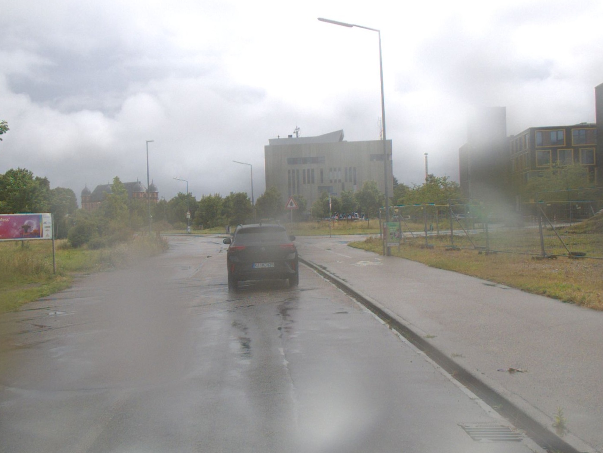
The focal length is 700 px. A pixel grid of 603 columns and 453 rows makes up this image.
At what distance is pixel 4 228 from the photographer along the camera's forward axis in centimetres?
2182

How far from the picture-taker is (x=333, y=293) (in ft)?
51.0

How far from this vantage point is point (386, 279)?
17171mm

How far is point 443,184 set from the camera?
80293mm

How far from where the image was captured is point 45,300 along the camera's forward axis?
613 inches

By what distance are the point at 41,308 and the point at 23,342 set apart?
8.62 meters

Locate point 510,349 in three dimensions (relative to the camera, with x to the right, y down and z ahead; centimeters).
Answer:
(234, 131, 794)

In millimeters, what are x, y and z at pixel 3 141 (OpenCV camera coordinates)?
(-10113, -2734, 23172)

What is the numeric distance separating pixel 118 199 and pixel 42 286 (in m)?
36.6

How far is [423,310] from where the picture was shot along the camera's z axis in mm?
11410

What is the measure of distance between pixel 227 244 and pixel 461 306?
6.42 meters

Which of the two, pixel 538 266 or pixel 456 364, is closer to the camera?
pixel 456 364

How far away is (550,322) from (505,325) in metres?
0.73

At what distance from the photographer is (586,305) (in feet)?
35.6

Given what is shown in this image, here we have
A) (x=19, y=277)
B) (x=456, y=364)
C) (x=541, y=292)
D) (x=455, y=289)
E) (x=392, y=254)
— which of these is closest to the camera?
(x=456, y=364)

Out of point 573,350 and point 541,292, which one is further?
point 541,292

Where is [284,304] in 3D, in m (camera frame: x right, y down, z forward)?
(-0.40, 1.75, 16.29)

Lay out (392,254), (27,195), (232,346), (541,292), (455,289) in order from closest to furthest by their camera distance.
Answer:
(541,292), (455,289), (232,346), (392,254), (27,195)

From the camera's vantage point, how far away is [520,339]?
8.51 meters

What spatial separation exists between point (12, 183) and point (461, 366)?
4477 centimetres

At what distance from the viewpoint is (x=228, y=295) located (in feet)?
52.9

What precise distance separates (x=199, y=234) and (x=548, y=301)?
26.1 feet

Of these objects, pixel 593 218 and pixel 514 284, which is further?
pixel 593 218
